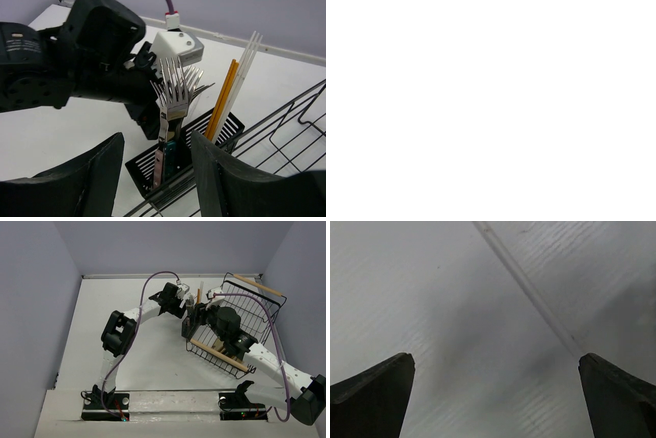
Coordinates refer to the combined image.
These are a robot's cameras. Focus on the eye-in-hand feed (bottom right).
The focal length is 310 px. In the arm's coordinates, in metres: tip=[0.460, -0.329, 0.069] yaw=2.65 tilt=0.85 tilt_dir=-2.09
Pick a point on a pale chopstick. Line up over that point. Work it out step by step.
Pale chopstick: at (506, 257)
Where the gripper would land: (497, 346)
Error right in the picture ~ 0.006 m
Error up in the picture ~ 0.057 m
Picture right, in the arm's axes = (cos(yaw), sin(yaw)) = (cos(2.65), sin(2.65)) = (-0.882, 0.472)
Picture up, in the arm's axes = (-sin(yaw), cos(yaw)) = (-0.472, -0.882)
Move = error right * picture right + error up * picture up = 0.006 * (-0.882, 0.472) + 0.057 * (-0.472, -0.882) = (-0.032, -0.047) m
New position = tip + move = (0.460, -0.329) + (-0.032, -0.047) = (0.428, -0.376) m
Length of the move = sqrt((-0.032)**2 + (-0.047)**2) = 0.057 m
Lined up before the move (within 0.02 m)? 0.057 >= 0.02, so no
